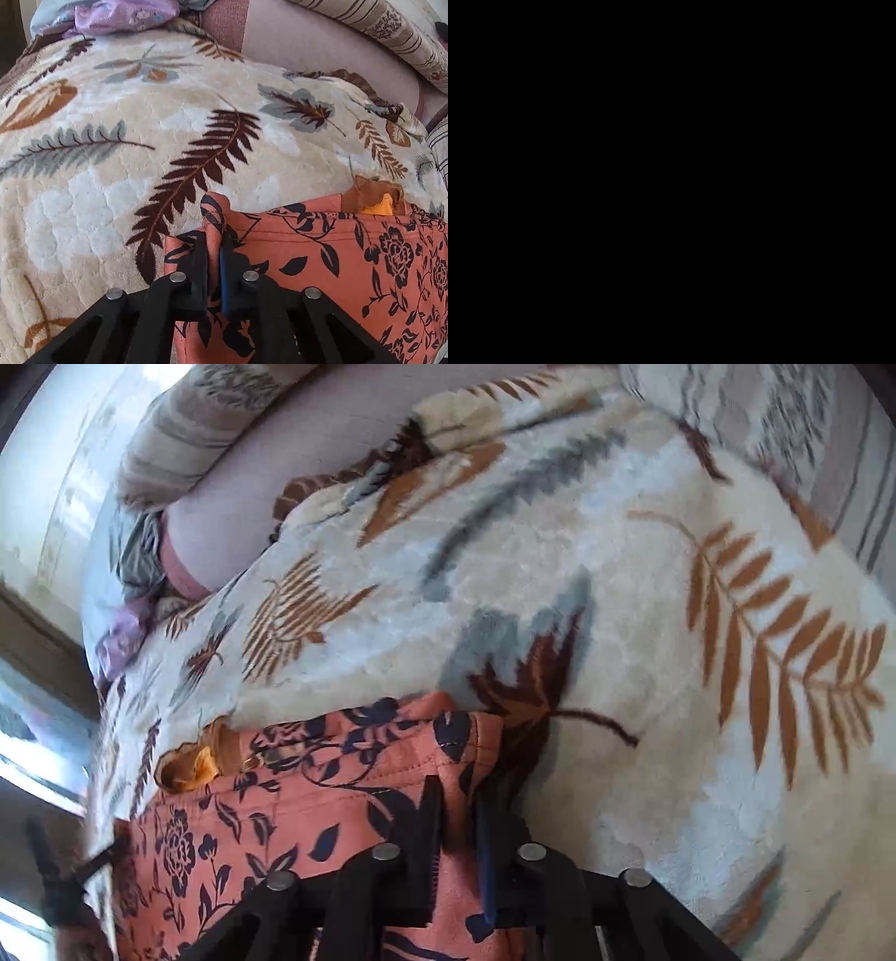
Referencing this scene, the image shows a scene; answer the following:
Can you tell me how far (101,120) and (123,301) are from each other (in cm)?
20.6

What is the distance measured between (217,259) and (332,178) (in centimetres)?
18.6

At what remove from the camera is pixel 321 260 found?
13.4cm

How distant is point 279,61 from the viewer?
1.288 feet

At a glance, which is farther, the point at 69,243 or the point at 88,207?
the point at 88,207

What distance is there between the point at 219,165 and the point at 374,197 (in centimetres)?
19.8

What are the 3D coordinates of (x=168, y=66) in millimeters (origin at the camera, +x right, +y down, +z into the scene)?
(-88, -192, 285)

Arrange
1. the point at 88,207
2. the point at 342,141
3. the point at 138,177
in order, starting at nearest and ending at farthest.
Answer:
1. the point at 88,207
2. the point at 138,177
3. the point at 342,141

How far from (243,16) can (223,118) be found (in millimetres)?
310

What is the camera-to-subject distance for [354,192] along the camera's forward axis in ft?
0.626

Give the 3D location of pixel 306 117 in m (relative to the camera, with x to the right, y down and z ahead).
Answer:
(0.127, -0.098, 0.280)

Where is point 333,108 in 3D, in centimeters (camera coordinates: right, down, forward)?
(21.0, -13.9, 32.4)

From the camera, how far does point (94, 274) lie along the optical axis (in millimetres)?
116

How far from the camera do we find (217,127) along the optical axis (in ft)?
0.722

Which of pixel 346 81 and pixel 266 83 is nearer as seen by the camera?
pixel 266 83

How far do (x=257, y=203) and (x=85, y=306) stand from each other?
0.554ft

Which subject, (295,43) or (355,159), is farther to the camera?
(295,43)

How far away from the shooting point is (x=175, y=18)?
32.2 cm

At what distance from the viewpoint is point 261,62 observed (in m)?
0.398

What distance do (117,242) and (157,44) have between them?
361mm

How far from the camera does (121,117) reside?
19.9 cm

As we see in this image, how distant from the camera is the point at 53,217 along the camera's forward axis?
12.7 centimetres

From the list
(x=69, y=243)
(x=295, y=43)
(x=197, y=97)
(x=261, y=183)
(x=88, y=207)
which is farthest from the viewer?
(x=295, y=43)
